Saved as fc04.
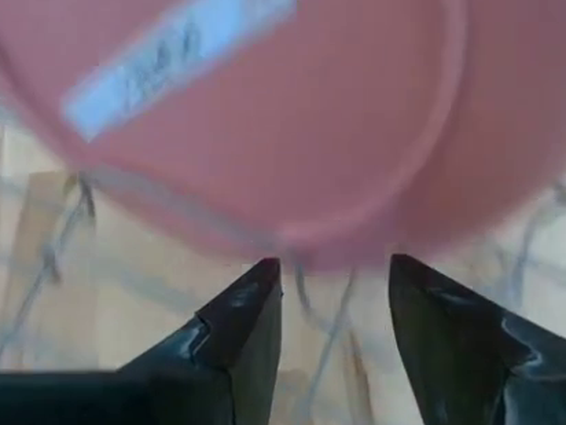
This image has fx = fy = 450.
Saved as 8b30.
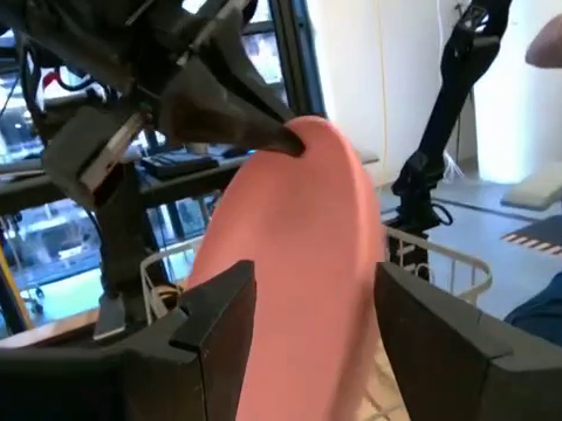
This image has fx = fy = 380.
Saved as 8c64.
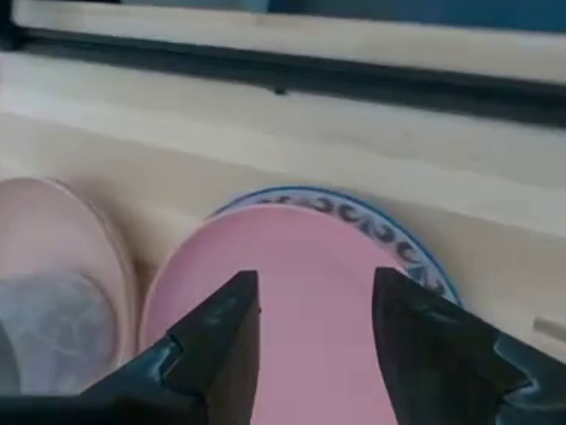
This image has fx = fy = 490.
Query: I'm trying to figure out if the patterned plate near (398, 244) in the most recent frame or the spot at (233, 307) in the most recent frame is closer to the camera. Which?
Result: the spot at (233, 307) in the most recent frame
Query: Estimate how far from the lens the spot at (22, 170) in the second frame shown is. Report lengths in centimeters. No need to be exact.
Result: about 100 cm
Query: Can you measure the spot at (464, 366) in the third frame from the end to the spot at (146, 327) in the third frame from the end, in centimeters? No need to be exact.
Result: about 15 cm
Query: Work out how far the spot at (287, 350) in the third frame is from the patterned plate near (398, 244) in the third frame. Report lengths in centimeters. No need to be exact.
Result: about 10 cm
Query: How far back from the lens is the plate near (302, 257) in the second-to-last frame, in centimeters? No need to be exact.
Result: about 21 cm
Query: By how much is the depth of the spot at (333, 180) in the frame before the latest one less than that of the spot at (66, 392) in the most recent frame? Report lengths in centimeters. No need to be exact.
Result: 13 cm
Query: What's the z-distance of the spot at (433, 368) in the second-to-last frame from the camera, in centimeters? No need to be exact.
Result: about 7 cm
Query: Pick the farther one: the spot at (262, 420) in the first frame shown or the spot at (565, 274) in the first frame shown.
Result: the spot at (565, 274) in the first frame shown
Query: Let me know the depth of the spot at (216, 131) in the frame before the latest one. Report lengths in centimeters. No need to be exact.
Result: about 21 cm
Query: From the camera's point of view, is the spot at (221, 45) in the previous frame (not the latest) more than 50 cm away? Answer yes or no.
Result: no
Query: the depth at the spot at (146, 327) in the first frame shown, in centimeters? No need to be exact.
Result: about 19 cm
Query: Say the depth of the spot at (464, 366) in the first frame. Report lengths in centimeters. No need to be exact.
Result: about 7 cm
